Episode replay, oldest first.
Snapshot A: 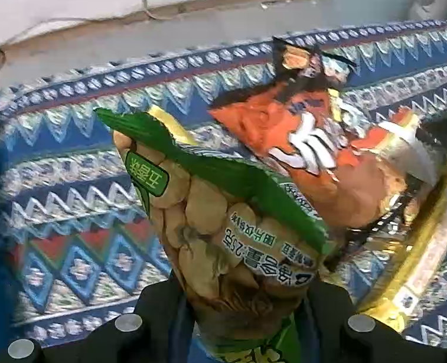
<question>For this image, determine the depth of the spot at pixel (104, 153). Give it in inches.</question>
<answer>11.8in</answer>
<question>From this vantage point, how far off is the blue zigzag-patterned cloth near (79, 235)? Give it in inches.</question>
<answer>10.4in</answer>
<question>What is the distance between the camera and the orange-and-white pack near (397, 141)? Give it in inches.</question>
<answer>11.1in</answer>
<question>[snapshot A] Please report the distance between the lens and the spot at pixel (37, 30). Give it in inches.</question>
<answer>31.3in</answer>
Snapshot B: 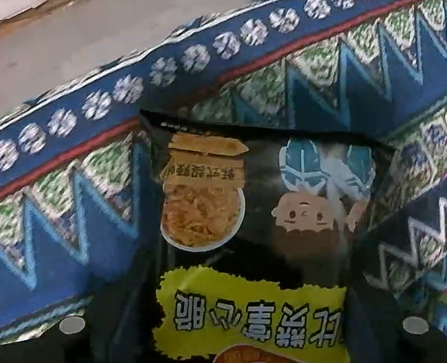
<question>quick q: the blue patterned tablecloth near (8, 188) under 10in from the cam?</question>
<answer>yes</answer>
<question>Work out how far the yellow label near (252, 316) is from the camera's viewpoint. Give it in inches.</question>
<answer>3.7in</answer>
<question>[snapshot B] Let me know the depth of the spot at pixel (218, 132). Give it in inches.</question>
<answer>4.3in</answer>
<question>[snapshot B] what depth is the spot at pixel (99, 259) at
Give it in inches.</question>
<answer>5.1in</answer>
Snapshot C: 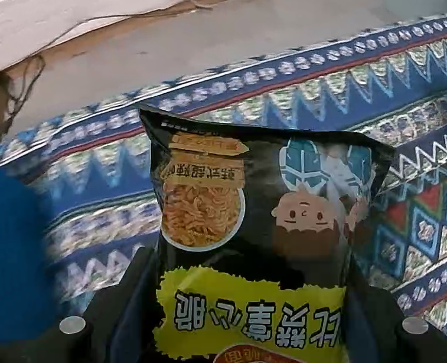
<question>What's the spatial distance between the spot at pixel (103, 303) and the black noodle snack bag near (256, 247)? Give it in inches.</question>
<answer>1.7in</answer>
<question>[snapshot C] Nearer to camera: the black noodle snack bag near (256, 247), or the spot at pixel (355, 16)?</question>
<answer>the black noodle snack bag near (256, 247)</answer>
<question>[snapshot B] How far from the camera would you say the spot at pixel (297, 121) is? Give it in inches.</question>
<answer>5.5in</answer>
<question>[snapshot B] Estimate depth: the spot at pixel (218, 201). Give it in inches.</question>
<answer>4.0in</answer>
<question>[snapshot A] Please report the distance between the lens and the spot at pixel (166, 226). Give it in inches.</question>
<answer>3.5in</answer>
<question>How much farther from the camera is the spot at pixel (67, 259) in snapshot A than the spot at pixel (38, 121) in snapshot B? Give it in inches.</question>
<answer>5.0in</answer>
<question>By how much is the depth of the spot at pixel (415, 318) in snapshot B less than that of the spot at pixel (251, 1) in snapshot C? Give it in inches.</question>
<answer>29.6in</answer>
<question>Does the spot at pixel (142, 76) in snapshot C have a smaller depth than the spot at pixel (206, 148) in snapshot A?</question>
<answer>no</answer>
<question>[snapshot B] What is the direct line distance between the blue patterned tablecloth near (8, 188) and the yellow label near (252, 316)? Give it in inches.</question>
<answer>4.0in</answer>
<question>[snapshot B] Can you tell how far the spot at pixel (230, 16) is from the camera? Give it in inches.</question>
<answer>5.4in</answer>
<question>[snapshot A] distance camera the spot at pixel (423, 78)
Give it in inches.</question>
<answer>14.9in</answer>
